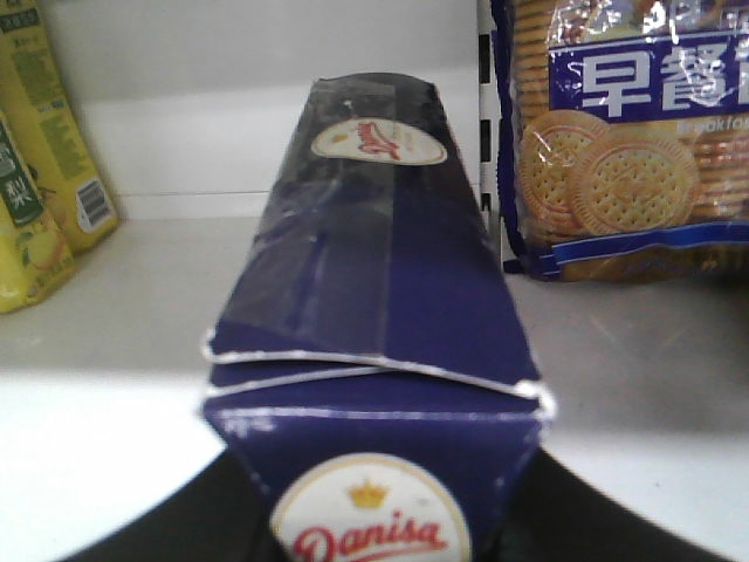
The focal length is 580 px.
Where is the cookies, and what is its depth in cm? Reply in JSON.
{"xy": [375, 292], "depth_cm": 7.5}
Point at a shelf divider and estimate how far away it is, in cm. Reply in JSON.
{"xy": [486, 141], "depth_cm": 36.3}
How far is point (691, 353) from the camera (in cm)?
23.5
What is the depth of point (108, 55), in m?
0.375
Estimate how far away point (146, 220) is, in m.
0.433
